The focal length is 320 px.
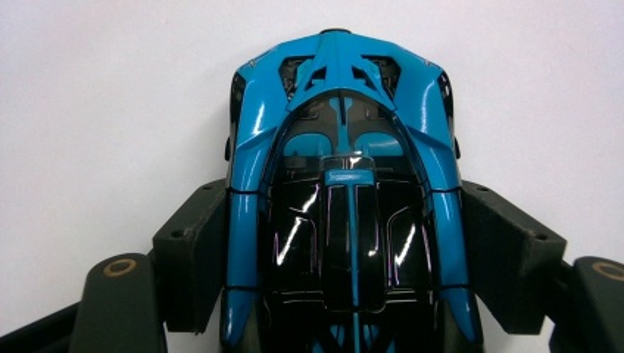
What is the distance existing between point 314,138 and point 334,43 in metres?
0.029

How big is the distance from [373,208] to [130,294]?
0.166ft

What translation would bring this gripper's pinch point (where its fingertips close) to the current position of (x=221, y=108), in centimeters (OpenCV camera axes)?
(-4.5, -3.5, 1.3)

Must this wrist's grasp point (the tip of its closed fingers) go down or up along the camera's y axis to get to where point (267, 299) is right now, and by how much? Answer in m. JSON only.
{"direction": "down", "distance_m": 0.021}

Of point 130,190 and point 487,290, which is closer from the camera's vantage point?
point 487,290

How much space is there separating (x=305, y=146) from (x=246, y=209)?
2.1 centimetres

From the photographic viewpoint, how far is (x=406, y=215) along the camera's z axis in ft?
0.248

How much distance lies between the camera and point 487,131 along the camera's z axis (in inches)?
4.71

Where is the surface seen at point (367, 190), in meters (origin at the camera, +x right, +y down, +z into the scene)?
(0.013, 0.003, 0.074)

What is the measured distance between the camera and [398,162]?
0.078 m

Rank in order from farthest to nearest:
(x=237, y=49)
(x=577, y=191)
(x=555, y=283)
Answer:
1. (x=237, y=49)
2. (x=577, y=191)
3. (x=555, y=283)

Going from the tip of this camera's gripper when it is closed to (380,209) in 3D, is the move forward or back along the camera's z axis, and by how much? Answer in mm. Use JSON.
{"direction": "back", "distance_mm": 39}

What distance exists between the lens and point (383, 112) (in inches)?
3.16

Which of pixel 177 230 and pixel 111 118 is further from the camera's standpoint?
pixel 111 118

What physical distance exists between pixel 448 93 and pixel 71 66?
14.9 cm

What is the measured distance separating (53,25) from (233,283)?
151mm

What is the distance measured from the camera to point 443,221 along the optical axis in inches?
2.93

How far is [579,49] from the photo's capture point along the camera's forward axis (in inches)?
5.12

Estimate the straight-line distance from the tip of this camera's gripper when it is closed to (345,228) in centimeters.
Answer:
4.2

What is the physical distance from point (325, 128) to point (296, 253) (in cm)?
3.1

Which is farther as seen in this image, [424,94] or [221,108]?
[221,108]

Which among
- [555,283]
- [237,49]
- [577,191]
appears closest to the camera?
[555,283]

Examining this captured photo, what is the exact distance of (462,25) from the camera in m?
0.136

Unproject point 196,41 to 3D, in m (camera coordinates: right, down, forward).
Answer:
(-0.050, -0.058, 0.137)

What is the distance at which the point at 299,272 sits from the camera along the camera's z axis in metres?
0.073

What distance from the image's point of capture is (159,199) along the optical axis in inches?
4.54

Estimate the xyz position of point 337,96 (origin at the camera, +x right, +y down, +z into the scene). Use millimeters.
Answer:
(6, -20, 81)
